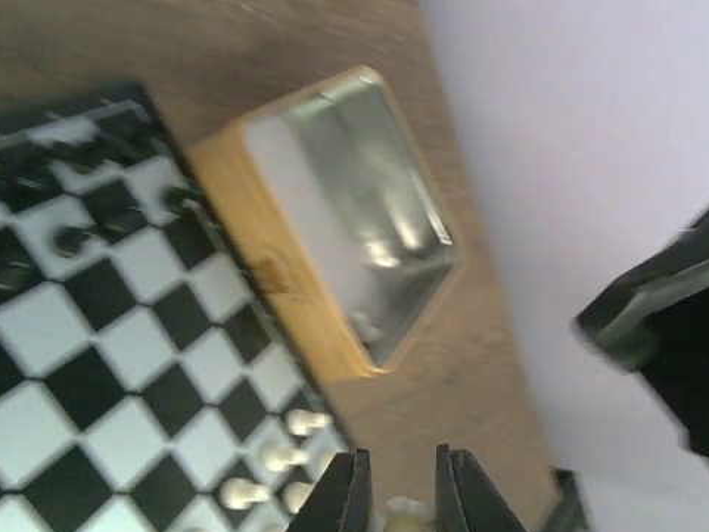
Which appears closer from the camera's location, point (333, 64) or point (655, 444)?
point (333, 64)

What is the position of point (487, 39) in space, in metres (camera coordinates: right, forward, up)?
(0.165, 0.708, 0.282)

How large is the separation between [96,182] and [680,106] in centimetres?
57.9

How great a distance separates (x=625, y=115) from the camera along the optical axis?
24.78 inches

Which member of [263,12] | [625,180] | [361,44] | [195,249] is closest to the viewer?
[195,249]

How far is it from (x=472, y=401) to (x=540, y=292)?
0.211 meters

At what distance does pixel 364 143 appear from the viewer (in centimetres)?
50.1

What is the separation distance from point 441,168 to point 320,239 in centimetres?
24.6

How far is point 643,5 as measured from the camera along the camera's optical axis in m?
0.605

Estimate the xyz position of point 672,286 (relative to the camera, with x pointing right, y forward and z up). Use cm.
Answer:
(6.2, 10.7, -0.4)

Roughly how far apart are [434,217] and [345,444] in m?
0.210

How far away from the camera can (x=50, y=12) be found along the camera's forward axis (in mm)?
325

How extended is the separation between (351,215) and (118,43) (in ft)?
0.684

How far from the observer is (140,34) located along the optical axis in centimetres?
36.7

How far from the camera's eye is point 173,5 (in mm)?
394

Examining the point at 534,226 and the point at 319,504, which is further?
the point at 534,226

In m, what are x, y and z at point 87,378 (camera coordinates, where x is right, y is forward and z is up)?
(-0.122, 0.272, -0.051)

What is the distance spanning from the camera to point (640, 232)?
0.636 metres

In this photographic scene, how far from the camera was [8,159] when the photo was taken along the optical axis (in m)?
0.271

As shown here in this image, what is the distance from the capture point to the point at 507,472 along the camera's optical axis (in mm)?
588

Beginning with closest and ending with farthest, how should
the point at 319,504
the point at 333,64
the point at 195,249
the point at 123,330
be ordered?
the point at 319,504 → the point at 123,330 → the point at 195,249 → the point at 333,64

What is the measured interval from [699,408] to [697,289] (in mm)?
62

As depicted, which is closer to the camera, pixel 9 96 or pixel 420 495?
pixel 9 96
